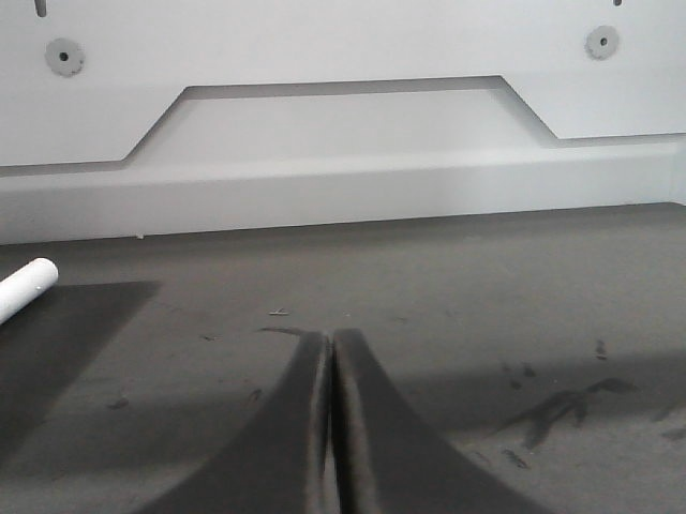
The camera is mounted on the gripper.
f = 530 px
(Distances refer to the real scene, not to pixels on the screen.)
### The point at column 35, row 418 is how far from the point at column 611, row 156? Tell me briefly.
Roughly 0.939m.

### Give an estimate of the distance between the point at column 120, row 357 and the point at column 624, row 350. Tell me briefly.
~0.437m

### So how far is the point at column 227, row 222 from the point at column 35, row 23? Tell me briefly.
approx 0.402m

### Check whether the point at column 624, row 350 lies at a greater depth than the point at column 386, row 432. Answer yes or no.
Yes.

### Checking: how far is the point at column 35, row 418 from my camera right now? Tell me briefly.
0.383m, roughly.

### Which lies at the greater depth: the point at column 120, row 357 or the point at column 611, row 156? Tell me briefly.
The point at column 611, row 156 is farther.

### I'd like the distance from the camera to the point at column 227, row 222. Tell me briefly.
Its depth is about 0.901m.

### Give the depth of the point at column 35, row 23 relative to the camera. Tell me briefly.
Looks like 0.767m.

